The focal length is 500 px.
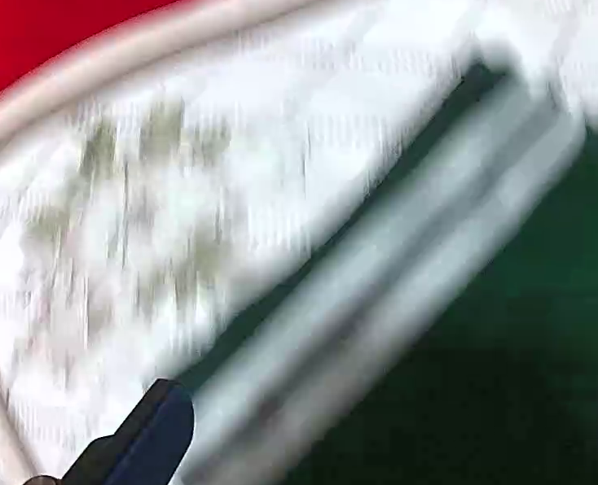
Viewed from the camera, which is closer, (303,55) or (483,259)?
(483,259)

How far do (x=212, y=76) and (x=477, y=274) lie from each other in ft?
0.55

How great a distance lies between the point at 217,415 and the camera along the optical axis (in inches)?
7.95

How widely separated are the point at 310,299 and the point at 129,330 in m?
0.09

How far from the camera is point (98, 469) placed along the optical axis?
0.08 metres

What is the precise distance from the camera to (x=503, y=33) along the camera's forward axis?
0.24 metres

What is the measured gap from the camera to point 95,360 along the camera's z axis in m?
0.22

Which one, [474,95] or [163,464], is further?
[474,95]

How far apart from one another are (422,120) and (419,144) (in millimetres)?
14

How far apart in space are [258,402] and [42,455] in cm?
12.3

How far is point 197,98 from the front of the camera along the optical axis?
24.8 centimetres

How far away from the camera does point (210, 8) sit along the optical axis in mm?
266

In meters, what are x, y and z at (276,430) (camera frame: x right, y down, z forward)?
(-0.011, 0.077, 0.196)

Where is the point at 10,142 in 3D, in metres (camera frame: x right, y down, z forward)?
(-0.178, -0.057, 0.261)

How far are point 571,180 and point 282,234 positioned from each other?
0.14m

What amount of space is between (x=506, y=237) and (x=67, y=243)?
21.3 cm

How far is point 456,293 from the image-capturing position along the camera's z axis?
0.659 feet

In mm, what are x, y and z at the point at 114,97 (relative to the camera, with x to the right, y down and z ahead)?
(-106, -79, 257)

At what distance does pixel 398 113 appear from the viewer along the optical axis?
0.23m

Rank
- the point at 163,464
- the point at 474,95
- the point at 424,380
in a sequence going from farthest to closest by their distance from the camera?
the point at 474,95 → the point at 424,380 → the point at 163,464

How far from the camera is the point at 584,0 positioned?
23.9 cm

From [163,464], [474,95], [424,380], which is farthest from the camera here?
[474,95]
